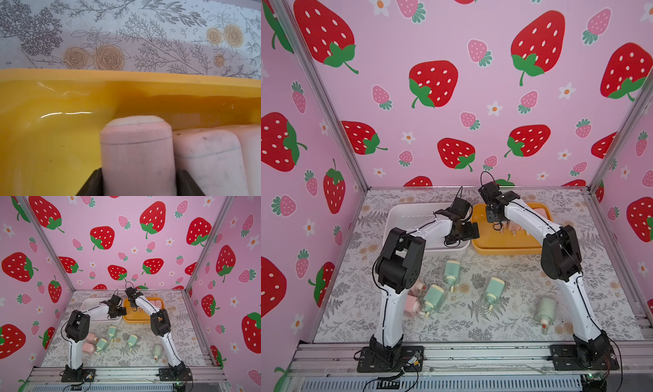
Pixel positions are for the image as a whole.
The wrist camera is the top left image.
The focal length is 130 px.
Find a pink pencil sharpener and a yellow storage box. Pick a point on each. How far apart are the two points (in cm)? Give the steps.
Pink pencil sharpener: pixel (137, 144), depth ≈ 8.0 cm
Yellow storage box: pixel (95, 76), depth ≈ 9.7 cm
Difference across the image ≈ 5.3 cm
Depth difference = 9.7 − 8.0 = 1.7 cm
Straight-line distance = √(difference across the image² + depth difference²) = √(5.3² + 1.7²) = 5.6 cm
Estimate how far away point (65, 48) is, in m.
0.16
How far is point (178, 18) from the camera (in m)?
0.20
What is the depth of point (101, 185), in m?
0.09
